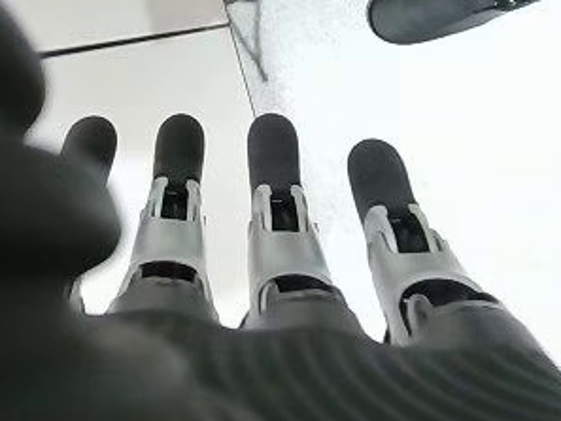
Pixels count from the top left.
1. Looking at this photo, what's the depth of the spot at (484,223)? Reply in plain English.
The distance from the camera to the spot at (484,223) comes out to 59.8 centimetres.
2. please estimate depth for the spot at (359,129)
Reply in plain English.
The z-distance from the camera to the spot at (359,129) is 58.2 centimetres.
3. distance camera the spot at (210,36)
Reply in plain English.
The estimated depth of the spot at (210,36) from the camera is 42.8 centimetres.
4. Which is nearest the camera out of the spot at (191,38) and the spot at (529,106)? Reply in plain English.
Between the spot at (191,38) and the spot at (529,106), the one closer to the camera is the spot at (191,38).
